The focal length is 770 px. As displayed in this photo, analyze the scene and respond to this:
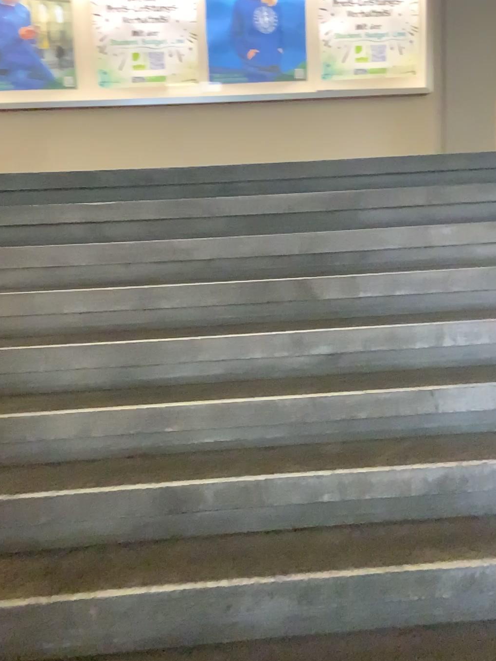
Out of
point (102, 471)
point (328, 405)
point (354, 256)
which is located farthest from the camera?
point (354, 256)

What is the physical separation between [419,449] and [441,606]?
1.74 feet

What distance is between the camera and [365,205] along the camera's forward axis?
3.42 metres

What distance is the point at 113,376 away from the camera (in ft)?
8.30

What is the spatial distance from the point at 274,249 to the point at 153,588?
5.42 feet

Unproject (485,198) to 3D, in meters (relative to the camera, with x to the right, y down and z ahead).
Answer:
(1.05, -0.58, 3.48)

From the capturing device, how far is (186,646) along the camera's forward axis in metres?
1.86

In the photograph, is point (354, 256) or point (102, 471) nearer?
point (102, 471)

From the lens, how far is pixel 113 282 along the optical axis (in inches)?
120

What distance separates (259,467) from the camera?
2.21 meters

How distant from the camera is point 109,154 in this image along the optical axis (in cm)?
383

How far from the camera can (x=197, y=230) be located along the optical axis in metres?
3.35

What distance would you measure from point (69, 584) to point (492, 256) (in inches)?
81.0

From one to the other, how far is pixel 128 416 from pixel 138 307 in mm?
609

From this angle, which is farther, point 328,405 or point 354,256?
point 354,256

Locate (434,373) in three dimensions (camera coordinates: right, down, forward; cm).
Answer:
(63, 15, 264)

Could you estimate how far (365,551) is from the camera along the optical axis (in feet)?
6.51

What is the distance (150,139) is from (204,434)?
2.05 meters

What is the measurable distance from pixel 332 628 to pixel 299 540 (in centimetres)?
25

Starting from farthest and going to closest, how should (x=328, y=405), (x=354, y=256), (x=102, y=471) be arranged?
(x=354, y=256) > (x=328, y=405) > (x=102, y=471)

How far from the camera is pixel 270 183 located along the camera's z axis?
3.59 metres

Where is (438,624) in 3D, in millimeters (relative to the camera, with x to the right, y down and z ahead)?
(475, 734, 1910)
